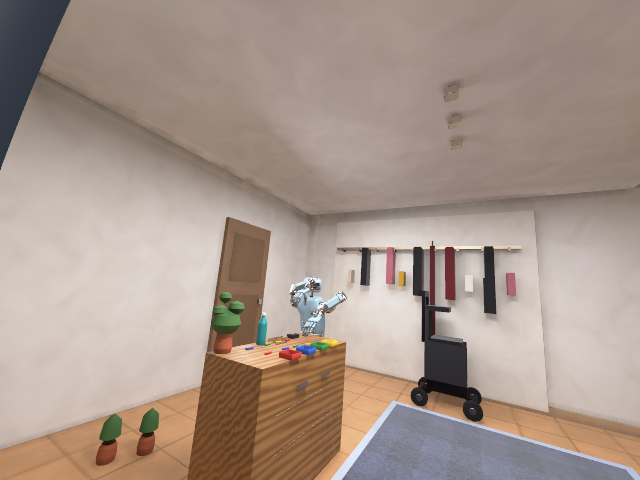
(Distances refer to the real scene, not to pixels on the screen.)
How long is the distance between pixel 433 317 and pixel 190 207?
138.23 inches

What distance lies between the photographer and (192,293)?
3034 millimetres

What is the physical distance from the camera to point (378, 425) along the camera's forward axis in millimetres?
2463

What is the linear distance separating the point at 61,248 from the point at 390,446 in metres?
3.098

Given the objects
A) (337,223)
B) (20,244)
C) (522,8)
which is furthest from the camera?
(337,223)

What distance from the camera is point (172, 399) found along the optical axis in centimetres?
270.6

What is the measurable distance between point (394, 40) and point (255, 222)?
295.0 centimetres

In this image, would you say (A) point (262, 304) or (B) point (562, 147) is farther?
(A) point (262, 304)

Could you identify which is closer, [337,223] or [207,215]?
[207,215]

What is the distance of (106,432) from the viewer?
5.709ft

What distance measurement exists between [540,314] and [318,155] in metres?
3.332

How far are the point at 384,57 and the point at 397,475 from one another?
2.786 meters

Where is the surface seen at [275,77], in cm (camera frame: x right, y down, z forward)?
(-31.7, -115.9, 186.2)

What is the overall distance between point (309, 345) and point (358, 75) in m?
1.961

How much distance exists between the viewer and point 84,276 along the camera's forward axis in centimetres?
219.1

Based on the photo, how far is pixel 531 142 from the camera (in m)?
2.377

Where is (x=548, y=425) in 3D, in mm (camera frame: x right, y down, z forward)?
(2441, 1982, 2788)

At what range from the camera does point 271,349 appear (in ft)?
5.773

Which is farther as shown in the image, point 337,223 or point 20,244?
point 337,223

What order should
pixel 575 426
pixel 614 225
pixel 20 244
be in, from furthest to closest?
pixel 614 225 > pixel 575 426 > pixel 20 244

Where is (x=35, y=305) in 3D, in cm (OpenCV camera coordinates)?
(-211.7, 48.7, 194.2)

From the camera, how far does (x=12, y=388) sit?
6.022 feet

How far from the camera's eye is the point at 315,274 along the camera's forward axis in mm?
5025
